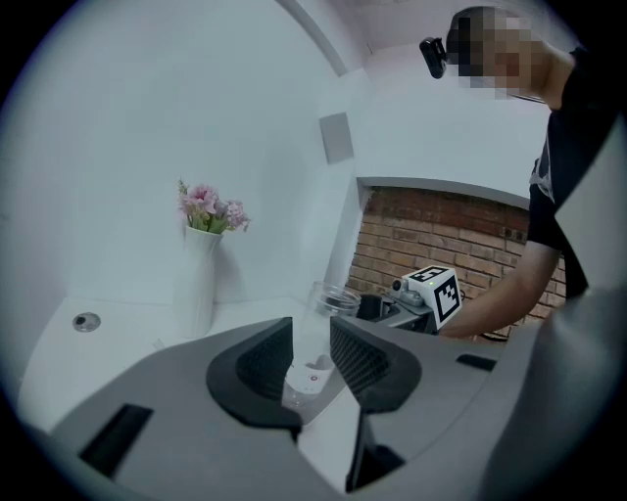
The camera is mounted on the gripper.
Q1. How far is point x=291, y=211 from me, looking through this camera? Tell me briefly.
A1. 59.6 cm or so.

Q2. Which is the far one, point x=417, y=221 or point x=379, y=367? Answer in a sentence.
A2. Point x=417, y=221 is farther.

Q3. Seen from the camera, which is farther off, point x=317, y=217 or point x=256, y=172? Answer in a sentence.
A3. The more distant is point x=317, y=217.

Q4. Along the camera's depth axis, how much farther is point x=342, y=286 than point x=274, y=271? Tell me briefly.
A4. by 16.9 cm

